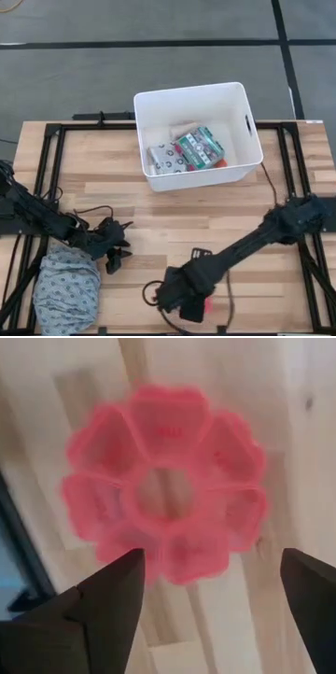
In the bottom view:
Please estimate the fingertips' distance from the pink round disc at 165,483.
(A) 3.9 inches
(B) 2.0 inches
(A) 3.9 inches
